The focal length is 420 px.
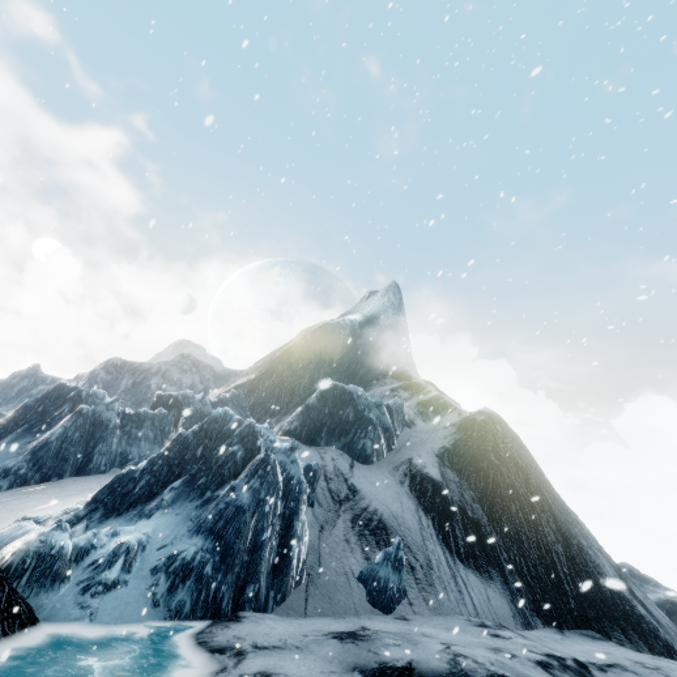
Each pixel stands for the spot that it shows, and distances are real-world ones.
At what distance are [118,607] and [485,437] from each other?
1878cm

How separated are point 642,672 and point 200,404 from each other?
93.6 feet

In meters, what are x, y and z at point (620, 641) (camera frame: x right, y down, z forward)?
(10.68, 11.53, 14.85)

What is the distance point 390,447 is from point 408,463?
200 cm

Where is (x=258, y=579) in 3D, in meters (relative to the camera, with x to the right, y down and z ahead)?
(-2.19, 6.78, 11.61)

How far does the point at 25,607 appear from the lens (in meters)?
7.71

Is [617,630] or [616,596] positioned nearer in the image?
[617,630]

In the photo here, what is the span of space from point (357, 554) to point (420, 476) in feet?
19.9

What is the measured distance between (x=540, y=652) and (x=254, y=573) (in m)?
7.62

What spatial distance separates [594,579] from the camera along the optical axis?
56.0ft

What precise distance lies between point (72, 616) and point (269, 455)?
7.25 m

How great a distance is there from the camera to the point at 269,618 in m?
10.1

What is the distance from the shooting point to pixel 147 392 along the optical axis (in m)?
68.0

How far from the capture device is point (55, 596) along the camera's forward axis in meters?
8.59

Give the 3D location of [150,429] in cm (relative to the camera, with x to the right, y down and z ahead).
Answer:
(-1190, 601, 2744)

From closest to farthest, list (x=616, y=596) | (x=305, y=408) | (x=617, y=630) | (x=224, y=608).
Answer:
(x=224, y=608) < (x=617, y=630) < (x=616, y=596) < (x=305, y=408)

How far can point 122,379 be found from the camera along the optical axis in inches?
2762

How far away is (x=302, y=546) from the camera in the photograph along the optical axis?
532 inches

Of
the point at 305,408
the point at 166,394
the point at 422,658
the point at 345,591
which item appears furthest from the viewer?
the point at 166,394

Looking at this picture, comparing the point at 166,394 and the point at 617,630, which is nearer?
the point at 617,630

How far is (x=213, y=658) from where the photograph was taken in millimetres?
7481

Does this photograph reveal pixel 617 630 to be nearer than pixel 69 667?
No

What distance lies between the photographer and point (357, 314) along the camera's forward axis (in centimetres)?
5345
